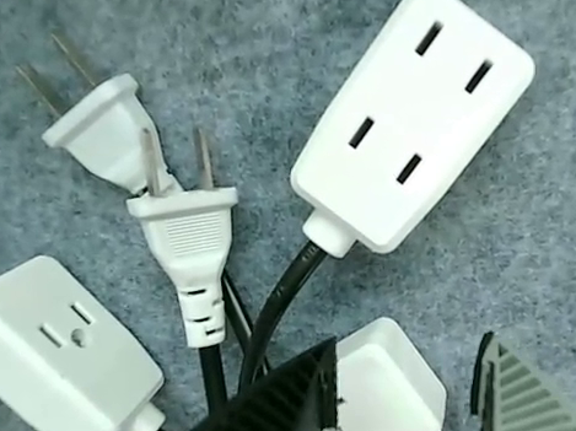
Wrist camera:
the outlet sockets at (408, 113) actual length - 55 millimeters
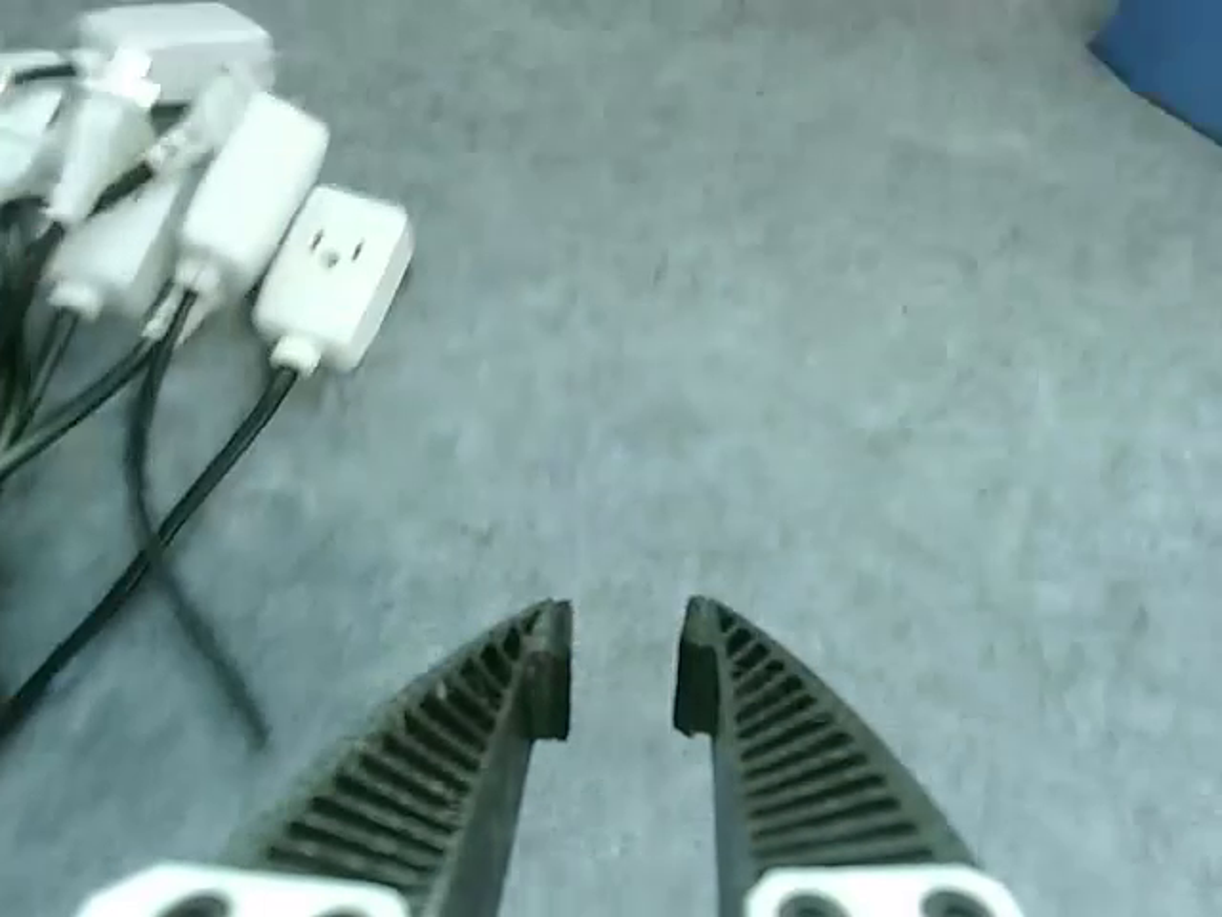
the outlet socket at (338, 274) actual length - 44 millimeters
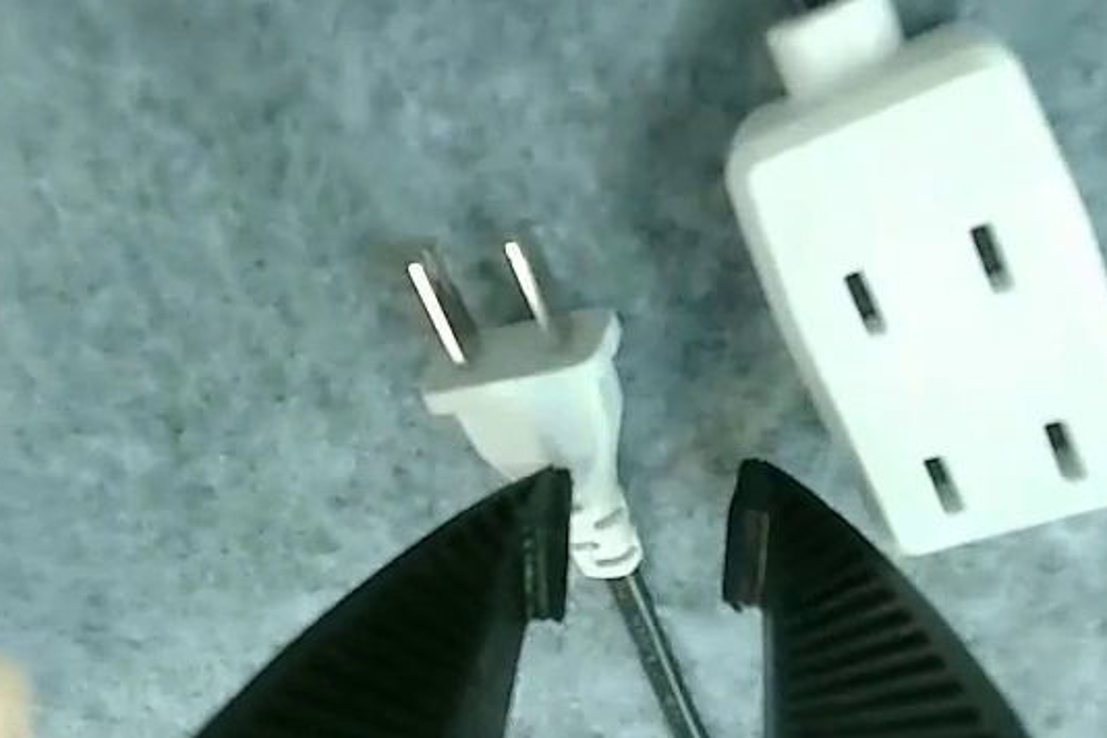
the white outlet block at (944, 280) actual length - 58 millimeters
